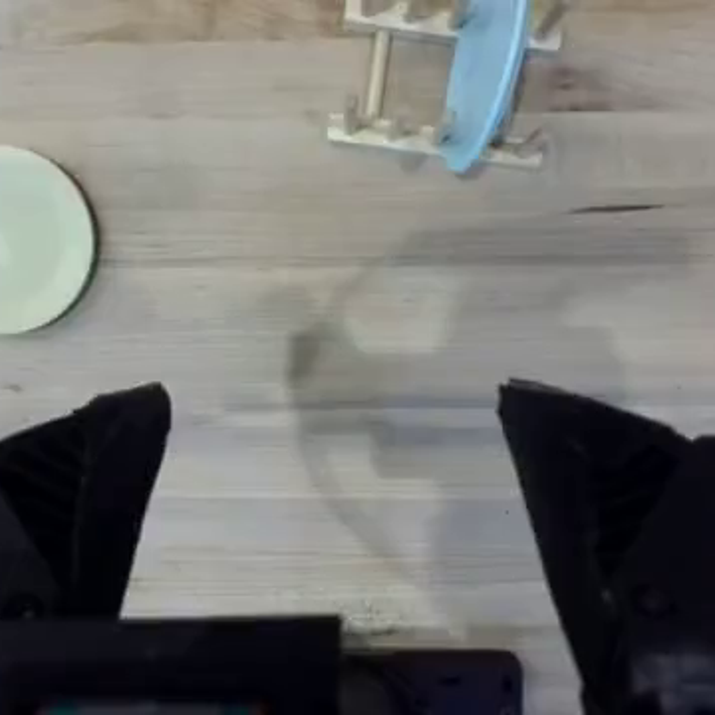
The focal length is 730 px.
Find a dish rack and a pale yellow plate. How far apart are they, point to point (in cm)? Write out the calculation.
Dish rack: at (404, 80), depth ≈ 43.6 cm
Pale yellow plate: at (2, 237), depth ≈ 45.2 cm
Gap across the image ≈ 26.5 cm
Depth gap = 45.2 − 43.6 = 1.6 cm
Total distance = √(gap across the image² + depth gap²) = √(26.5² + 1.6²) = 26.5 cm
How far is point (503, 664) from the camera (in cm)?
45.3
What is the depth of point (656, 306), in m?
0.444
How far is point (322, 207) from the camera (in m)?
0.446
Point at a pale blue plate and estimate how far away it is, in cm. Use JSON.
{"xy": [491, 80], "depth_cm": 34.1}
